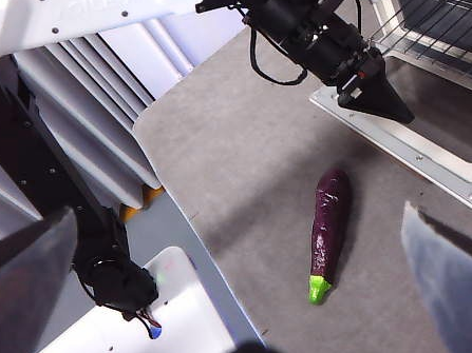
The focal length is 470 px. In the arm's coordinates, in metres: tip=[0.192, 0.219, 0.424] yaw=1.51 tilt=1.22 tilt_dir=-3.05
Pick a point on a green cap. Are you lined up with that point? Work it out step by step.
Green cap: pixel (320, 287)
Where the gripper would land if lowered straight down: below the picture
Offset right in the picture ≈ -0.068 m
Offset up in the picture ≈ 0.189 m
Picture right, in the arm's axes = (cos(yaw), sin(yaw)) = (cos(1.51), sin(1.51)) = (0.061, 0.998)
Picture up, in the arm's axes = (-sin(yaw), cos(yaw)) = (-0.998, 0.061)
Move = offset right * picture right + offset up * picture up = -0.068 * (0.061, 0.998) + 0.189 * (-0.998, 0.061) = (-0.193, -0.056) m
New position = tip + move = (0.192, 0.219) + (-0.193, -0.056) = (-0.001, 0.163) m
Length of the move = sqrt((-0.193)^2 + (-0.056)^2) = 0.201 m
Lined up (within 0.02 m)? 0.201 >= 0.02, so no
